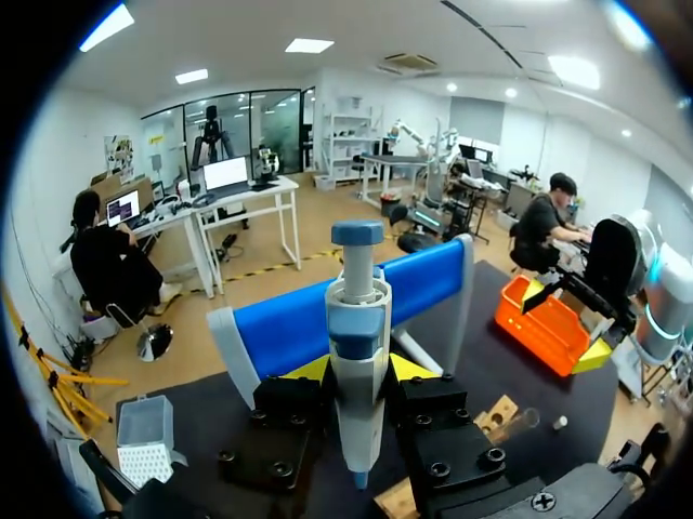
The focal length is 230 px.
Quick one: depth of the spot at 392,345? 45.5 cm
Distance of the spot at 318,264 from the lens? 205.3 cm
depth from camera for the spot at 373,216 305.0 cm
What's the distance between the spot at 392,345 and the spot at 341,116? 448.6 cm
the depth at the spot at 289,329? 17.3 cm
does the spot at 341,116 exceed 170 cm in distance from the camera Yes
